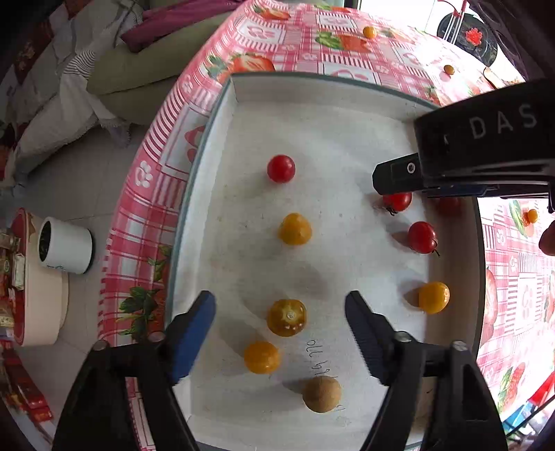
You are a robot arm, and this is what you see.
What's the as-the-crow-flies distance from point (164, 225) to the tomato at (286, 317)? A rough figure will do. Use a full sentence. In the real scene, point (164, 225) and the tomato at (286, 317) are separated by 11 cm, point to point.
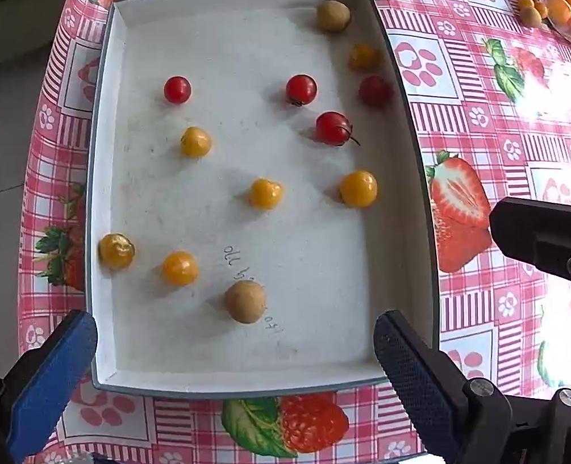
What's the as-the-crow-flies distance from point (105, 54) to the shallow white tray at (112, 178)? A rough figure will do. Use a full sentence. In the real scene, point (105, 54) and the shallow white tray at (112, 178) are separated by 10 cm, point to point.
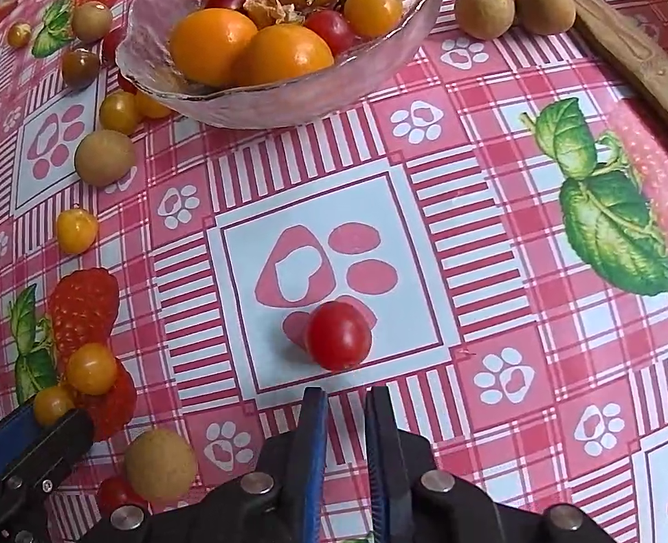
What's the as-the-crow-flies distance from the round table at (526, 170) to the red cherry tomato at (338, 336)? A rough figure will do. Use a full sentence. In the real scene, the round table at (526, 170) and the red cherry tomato at (338, 336) are separated by 9 cm, point to point.
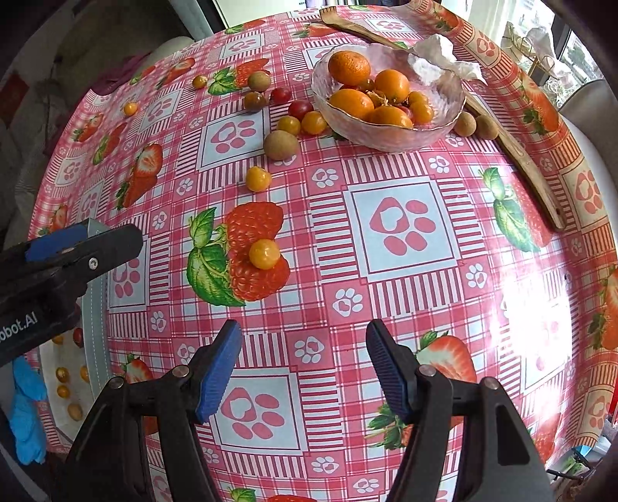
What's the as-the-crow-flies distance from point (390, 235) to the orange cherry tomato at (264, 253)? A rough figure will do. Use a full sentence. In the real scene, point (390, 235) and the orange cherry tomato at (264, 253) are separated by 9 cm, point to point.
